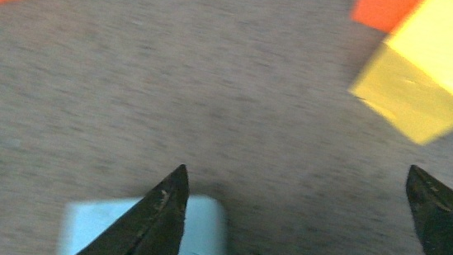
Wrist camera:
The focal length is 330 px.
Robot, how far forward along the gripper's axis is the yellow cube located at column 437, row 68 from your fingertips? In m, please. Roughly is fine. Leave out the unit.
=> 0.07
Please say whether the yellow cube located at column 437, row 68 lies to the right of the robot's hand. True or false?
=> true
